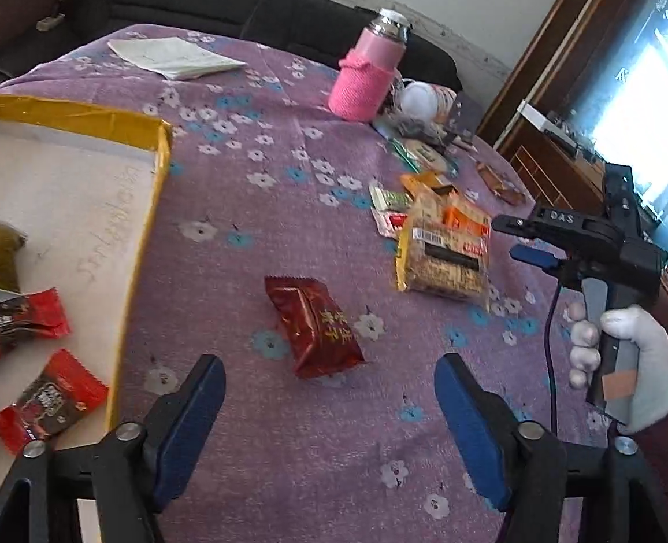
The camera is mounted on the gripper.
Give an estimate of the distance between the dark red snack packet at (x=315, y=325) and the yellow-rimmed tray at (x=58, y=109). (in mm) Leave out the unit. 291
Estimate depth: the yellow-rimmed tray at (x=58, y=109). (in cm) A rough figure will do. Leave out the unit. 22
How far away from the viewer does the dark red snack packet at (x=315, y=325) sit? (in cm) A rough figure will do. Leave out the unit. 21
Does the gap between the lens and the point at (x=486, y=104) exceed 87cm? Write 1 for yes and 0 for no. 1
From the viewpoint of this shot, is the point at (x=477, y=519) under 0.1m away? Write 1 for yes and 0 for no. 0
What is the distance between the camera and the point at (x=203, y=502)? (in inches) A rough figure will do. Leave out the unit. 5
